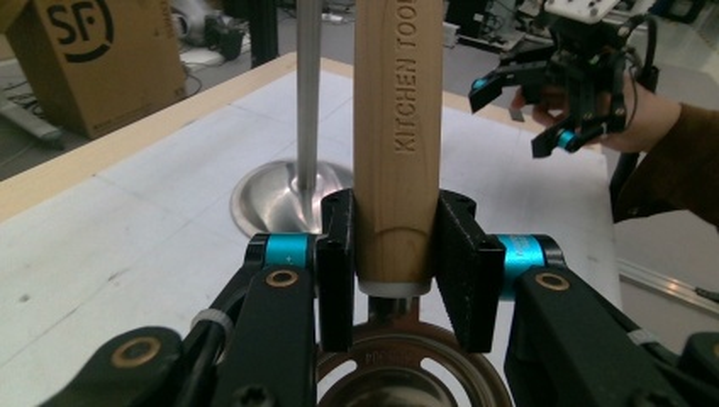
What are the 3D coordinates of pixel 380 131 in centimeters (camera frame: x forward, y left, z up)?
(8.6, -0.5, 1.7)

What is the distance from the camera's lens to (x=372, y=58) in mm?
89

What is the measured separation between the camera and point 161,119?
49.8 cm

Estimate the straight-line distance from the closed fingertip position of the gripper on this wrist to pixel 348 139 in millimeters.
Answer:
378

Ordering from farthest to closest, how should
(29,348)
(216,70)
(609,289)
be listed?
(216,70)
(609,289)
(29,348)

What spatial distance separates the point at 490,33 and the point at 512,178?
3.15 m

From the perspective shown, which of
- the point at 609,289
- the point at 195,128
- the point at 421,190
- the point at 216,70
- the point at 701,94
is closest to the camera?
the point at 421,190

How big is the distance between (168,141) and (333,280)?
0.43 m

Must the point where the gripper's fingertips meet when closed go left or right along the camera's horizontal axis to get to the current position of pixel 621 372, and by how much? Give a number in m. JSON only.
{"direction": "right", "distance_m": 0.024}

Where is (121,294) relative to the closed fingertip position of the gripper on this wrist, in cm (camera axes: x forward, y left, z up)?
(16.0, 18.8, -6.0)

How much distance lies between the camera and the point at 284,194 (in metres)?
0.37

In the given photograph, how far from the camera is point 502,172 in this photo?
461 mm

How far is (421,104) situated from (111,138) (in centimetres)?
49.3

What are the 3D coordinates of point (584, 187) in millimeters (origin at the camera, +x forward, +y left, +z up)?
(453, -278, 20)

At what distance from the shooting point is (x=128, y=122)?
5.153 feet

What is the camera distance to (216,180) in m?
0.39

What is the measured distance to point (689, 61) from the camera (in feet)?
11.41

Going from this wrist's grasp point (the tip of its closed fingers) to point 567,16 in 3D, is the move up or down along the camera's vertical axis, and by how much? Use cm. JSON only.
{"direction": "up", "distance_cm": 16.7}

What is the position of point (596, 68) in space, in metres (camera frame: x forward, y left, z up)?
(0.328, -0.213, 0.122)

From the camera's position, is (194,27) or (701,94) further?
(701,94)

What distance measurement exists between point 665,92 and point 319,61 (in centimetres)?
346.7

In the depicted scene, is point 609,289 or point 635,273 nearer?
point 609,289

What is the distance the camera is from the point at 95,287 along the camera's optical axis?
276 mm

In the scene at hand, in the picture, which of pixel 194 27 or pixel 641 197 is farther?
pixel 194 27

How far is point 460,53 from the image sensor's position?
112.96 inches

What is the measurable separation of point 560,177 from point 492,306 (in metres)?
0.46
